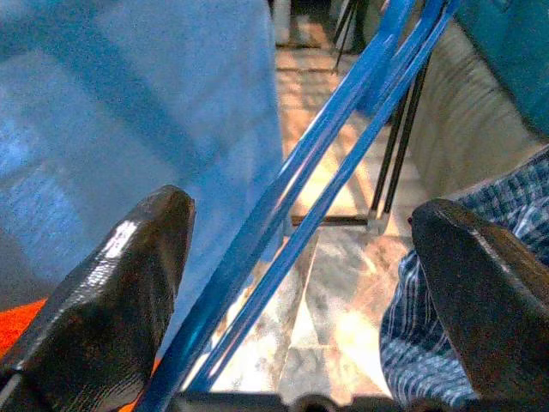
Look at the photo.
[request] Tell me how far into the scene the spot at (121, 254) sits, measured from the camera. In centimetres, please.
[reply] 6.5 centimetres
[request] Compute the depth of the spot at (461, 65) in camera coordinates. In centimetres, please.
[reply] 67.6 centimetres
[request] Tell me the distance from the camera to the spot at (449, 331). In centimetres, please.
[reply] 8.5 centimetres
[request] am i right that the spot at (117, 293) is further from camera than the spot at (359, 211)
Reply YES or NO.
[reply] NO
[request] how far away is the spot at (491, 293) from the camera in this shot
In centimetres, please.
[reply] 6.9 centimetres
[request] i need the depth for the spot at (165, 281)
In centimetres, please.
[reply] 7.9 centimetres
